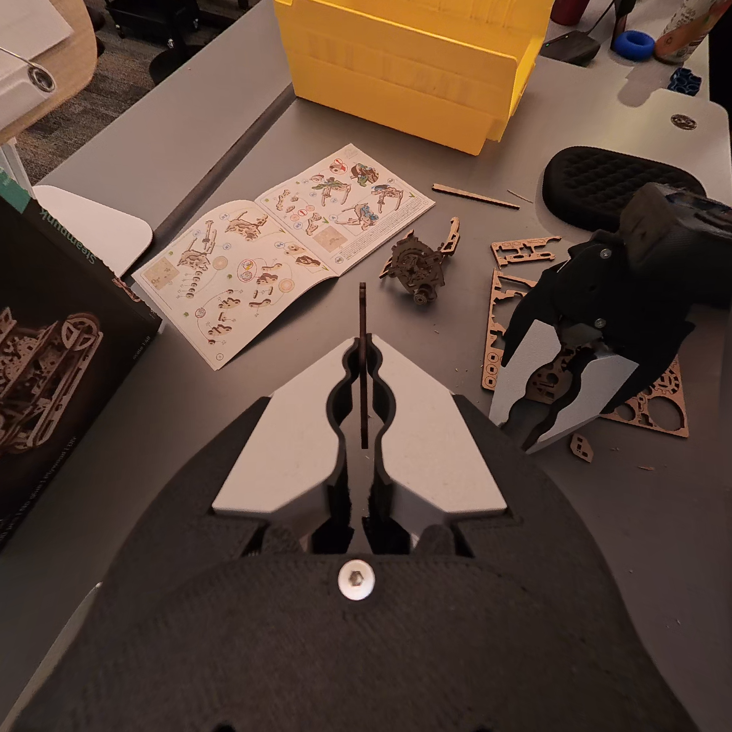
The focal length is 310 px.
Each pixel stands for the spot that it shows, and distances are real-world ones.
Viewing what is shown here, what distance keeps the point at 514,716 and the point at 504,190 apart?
1.472 ft

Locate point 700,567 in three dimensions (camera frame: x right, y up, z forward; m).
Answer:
(0.250, -0.150, 0.229)

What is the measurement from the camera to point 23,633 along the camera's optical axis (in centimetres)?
19.6

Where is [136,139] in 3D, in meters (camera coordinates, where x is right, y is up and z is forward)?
(-0.282, 0.278, 0.377)

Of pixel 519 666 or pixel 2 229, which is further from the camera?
pixel 2 229

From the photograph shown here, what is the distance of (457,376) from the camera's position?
0.279 metres

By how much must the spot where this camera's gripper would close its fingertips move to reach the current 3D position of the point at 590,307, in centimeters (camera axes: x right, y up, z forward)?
(14.5, 2.3, 4.5)

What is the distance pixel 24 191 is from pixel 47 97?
8.7 cm

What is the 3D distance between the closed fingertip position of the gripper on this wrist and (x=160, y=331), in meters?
0.229

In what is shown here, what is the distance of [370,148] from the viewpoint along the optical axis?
391mm

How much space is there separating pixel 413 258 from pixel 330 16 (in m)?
0.292

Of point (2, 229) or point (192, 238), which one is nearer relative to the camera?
point (2, 229)

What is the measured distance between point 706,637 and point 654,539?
6.1 centimetres

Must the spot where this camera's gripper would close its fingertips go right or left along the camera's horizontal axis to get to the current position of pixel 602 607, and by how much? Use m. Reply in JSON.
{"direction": "right", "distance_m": 0.039}

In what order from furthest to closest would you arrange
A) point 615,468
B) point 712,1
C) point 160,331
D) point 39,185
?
point 712,1 > point 39,185 > point 160,331 > point 615,468

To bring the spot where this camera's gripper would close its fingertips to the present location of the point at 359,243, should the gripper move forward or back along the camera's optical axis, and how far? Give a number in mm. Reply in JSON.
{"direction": "forward", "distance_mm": 177}

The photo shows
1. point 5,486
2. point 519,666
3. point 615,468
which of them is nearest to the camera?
point 519,666

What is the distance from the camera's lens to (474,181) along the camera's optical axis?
377 mm

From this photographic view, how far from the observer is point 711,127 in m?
0.440

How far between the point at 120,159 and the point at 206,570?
0.491 meters

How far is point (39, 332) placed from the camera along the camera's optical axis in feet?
0.610

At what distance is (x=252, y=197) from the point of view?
350 millimetres

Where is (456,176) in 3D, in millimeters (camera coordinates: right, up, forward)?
(112, 234, 380)

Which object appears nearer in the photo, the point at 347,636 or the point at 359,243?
the point at 347,636

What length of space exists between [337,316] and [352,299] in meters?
0.025

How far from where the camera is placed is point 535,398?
27.0cm

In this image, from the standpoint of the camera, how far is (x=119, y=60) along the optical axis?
1.617 meters
